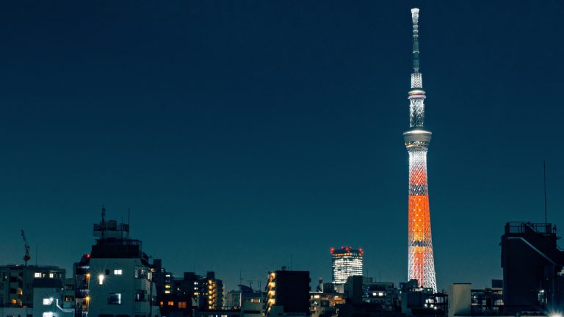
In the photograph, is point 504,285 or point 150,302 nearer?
point 504,285

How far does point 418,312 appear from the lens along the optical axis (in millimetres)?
74500

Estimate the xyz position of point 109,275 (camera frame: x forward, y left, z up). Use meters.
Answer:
(70.56, 12.95, -8.77)

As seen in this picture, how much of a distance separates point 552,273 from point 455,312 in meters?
11.7

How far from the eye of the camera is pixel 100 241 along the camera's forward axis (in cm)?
7581

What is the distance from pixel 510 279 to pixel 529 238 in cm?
279

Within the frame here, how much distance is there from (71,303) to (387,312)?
85.8ft

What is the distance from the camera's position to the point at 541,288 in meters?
56.1

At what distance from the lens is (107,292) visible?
70312 mm

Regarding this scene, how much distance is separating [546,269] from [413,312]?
65.8 ft

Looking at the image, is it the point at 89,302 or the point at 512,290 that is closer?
the point at 512,290

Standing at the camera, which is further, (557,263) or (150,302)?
(150,302)

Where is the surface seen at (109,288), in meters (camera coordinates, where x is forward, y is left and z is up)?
(70.38, 12.86, -9.73)

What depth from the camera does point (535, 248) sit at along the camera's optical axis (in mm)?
57500

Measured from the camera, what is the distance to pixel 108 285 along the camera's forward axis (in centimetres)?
7038

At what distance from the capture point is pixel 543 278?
56.3 metres

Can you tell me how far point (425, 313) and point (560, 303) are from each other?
2374 cm

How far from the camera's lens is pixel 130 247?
70562 millimetres

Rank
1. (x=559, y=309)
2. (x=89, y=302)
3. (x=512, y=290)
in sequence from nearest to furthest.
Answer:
(x=559, y=309) → (x=512, y=290) → (x=89, y=302)

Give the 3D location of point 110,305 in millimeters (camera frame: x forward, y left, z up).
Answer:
(70062, 12746, -10945)

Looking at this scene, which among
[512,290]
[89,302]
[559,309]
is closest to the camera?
[559,309]

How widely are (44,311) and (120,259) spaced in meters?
7.18

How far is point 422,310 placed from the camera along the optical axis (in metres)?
75.3
